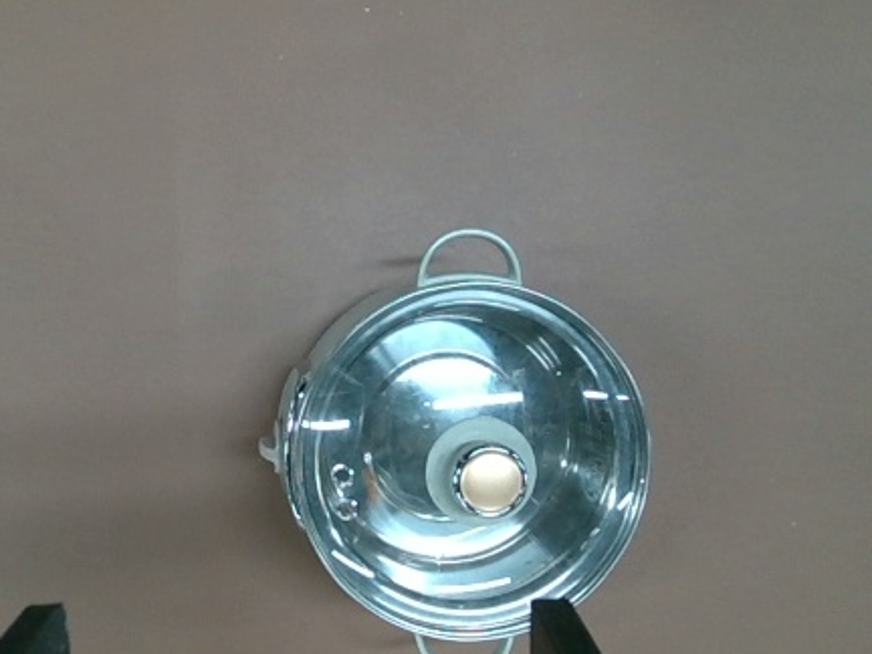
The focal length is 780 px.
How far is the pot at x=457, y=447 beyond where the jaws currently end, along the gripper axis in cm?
31.6cm.
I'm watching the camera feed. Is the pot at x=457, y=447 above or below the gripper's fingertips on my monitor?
Above.
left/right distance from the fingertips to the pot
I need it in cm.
7.9cm right.
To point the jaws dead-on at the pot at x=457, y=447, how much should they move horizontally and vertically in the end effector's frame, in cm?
7.9cm right and 5.0cm down.
